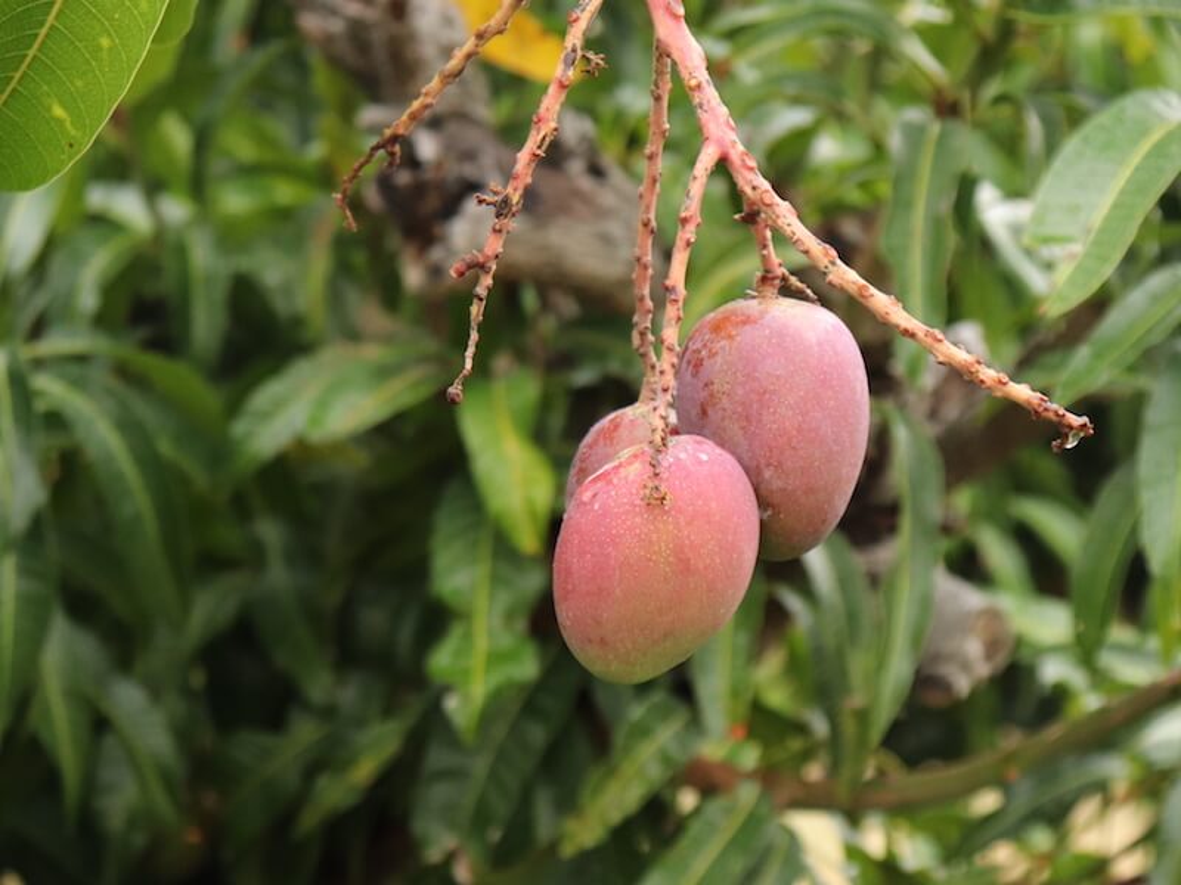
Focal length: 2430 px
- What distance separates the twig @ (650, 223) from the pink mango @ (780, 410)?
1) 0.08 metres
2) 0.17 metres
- 1
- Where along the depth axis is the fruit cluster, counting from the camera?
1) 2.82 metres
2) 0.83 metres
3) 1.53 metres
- 2
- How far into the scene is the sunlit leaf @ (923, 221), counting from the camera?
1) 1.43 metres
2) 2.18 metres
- 1
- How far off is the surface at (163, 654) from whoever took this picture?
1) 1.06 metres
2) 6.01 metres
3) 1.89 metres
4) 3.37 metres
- 3
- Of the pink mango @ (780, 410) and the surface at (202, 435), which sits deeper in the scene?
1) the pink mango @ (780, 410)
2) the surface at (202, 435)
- 2
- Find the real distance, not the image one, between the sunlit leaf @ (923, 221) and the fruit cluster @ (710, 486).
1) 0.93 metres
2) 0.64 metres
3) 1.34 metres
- 2
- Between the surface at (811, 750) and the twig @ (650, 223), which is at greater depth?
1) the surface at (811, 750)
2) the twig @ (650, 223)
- 1
